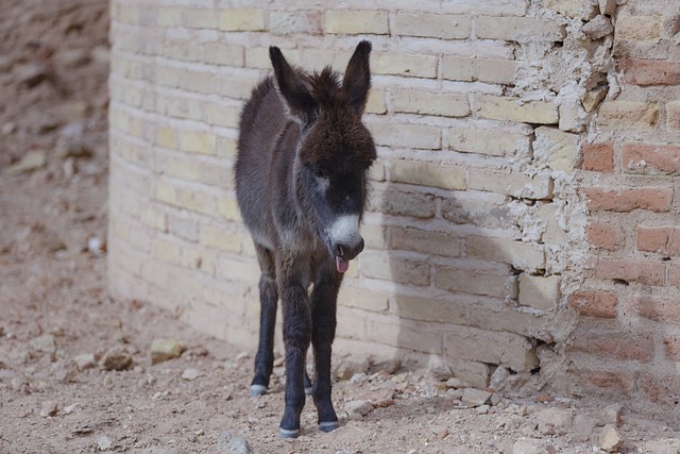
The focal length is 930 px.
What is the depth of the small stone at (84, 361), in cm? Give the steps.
Edges: (73, 360), (96, 360)
Physical size ≈ 12.8 cm
Apparent size = 96 − 73 = 23 px
Depth = focal length × physical size / apparent size = 930 × 12.8 / 23 = 517.6 cm
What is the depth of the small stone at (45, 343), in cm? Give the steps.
Edges: (30, 343), (55, 343)
Physical size ≈ 15.4 cm
Apparent size = 55 − 30 = 25 px
Depth = focal length × physical size / apparent size = 930 × 15.4 / 25 = 572.9 cm
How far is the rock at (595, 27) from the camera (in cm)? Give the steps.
Edges: (583, 32), (610, 21)
Physical size ≈ 13.1 cm
Apparent size = √((610 − 583)² + (32 − 21)²) = 29 px
Depth = focal length × physical size / apparent size = 930 × 13.1 / 29 = 420.1 cm
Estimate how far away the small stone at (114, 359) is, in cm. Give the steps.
Edges: (99, 361), (133, 361)
Physical size ≈ 19.2 cm
Apparent size = 133 − 99 = 34 px
Depth = focal length × physical size / apparent size = 930 × 19.2 / 34 = 525.2 cm
